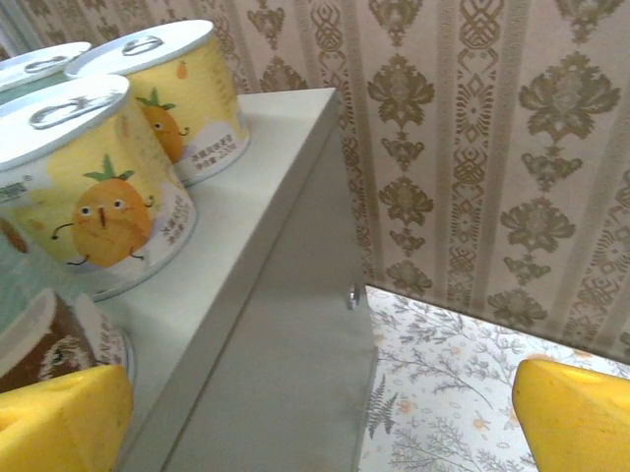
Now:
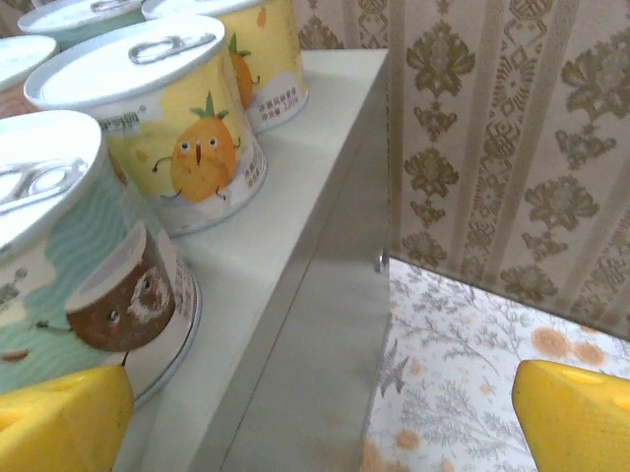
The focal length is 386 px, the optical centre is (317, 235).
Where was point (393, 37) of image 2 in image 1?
[353, 72]
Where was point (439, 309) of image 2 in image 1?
[427, 340]
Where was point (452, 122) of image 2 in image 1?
[420, 151]
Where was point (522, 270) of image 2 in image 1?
[508, 295]
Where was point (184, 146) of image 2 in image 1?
[84, 211]
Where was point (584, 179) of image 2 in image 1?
[556, 200]
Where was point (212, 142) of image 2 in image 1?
[117, 204]
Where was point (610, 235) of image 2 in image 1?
[591, 255]
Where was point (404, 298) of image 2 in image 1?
[390, 330]
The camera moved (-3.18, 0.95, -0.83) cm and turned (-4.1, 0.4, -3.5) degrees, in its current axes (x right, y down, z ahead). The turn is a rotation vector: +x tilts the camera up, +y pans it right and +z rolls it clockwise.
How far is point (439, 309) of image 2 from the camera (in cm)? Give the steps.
Same point in image 1: (427, 340)
Lens distortion: small
Without the rotation = (427, 340) rotated by (4.1, -0.4, 3.5) degrees = (417, 317)
Shift in x = 417 − 439 = -22 px
Pixels from centre = 417 − 317 = 100 px
Depth = (focal length × move right − pixels from centre × move ahead) ÷ shift = (386 × (-3.18) − 100 × (-0.83)) ÷ (-22) = (-1227.48 − (-83)) ÷ (-22) = -1144.48 ÷ (-22) = 52.0 cm
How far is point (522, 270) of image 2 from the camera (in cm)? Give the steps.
Same point in image 1: (508, 295)
Lens distortion: small
Without the rotation = (508, 295) rotated by (4.1, -0.4, 3.5) degrees = (500, 278)
Shift in x = 500 − 522 = -22 px
Pixels from centre = 500 − 317 = 183 px
Depth = (focal length × move right − pixels from centre × move ahead) ÷ shift = (386 × (-3.18) − 183 × (-0.83)) ÷ (-22) = (-1227.48 − (-151.89)) ÷ (-22) = -1075.59 ÷ (-22) = 48.9 cm
